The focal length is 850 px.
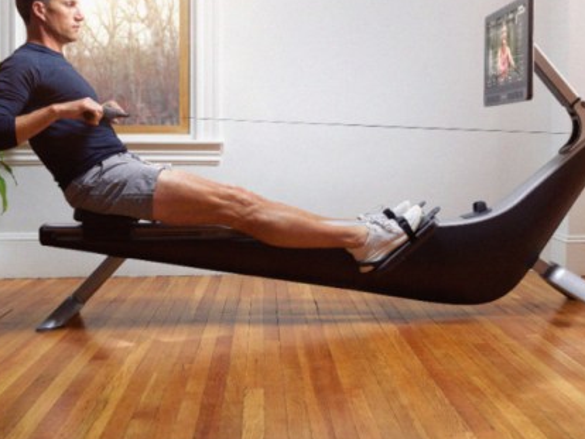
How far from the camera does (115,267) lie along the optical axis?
3.07 meters

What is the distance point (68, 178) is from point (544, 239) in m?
1.58

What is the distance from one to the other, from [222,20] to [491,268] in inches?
80.9

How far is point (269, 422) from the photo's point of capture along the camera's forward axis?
1.91 metres

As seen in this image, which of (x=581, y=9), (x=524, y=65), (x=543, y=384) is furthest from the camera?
(x=581, y=9)

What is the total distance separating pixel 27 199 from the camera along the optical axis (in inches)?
163

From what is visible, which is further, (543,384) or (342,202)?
(342,202)

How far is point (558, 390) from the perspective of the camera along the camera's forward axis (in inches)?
84.6

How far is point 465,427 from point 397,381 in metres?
0.41

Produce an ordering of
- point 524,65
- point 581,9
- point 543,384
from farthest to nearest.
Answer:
point 581,9, point 524,65, point 543,384

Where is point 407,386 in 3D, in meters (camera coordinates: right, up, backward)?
(0.30, -0.43, -2.21)

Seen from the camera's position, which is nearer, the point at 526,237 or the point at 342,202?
the point at 526,237

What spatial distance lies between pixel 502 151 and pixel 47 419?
116 inches

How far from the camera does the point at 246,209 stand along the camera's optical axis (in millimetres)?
2703

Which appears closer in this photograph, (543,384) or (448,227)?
(543,384)

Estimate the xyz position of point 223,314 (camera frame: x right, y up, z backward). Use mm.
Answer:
(-259, -358, -3250)

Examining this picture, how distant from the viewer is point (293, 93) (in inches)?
166

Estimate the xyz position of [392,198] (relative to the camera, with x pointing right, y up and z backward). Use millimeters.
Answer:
(500, 107, -4275)

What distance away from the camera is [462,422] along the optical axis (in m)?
1.89

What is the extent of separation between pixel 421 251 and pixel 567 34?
183 cm

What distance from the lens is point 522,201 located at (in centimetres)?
276

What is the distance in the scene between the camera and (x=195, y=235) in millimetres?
2748

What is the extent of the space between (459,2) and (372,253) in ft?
6.54
